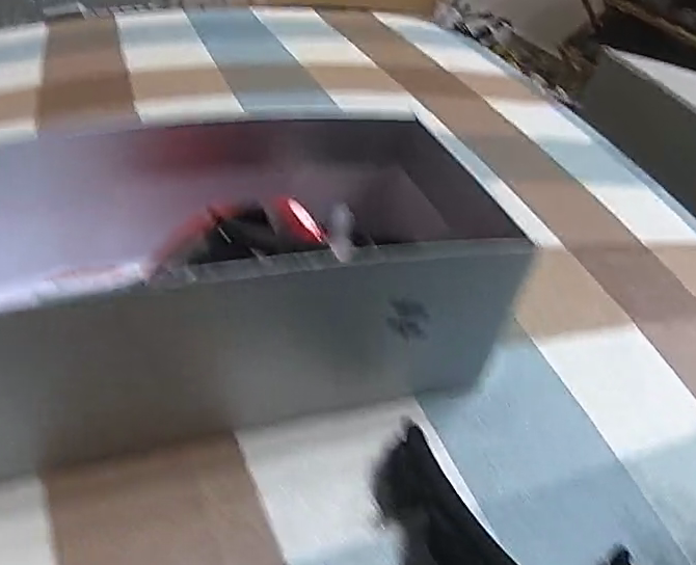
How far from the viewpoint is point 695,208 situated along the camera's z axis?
1.548 feet

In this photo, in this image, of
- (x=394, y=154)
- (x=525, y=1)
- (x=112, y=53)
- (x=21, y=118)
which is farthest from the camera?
(x=525, y=1)

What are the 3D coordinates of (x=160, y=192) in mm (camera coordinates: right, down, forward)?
(-71, -36, 235)

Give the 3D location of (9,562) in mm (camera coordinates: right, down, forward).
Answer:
(-96, 70, 147)

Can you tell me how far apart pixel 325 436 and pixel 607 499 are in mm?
98

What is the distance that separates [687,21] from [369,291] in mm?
1547

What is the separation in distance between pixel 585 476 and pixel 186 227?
0.579ft

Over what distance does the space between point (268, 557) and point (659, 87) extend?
505 millimetres

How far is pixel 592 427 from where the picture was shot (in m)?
0.22

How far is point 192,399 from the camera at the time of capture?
0.18m

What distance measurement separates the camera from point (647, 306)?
294 mm

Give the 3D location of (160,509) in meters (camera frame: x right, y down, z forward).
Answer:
(-0.055, 0.062, 0.169)

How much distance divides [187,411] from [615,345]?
185 mm

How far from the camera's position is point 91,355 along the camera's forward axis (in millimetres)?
152

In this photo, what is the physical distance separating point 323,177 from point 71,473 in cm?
14.8

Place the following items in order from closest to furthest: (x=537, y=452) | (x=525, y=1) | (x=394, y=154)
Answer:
(x=537, y=452) < (x=394, y=154) < (x=525, y=1)

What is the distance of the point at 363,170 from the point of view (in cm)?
26.4

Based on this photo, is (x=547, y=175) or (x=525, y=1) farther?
(x=525, y=1)

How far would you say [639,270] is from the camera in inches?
12.57

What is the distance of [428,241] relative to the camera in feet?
0.82

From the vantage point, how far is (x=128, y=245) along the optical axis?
0.800 feet

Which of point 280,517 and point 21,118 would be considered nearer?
point 280,517

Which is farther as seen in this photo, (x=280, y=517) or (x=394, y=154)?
(x=394, y=154)
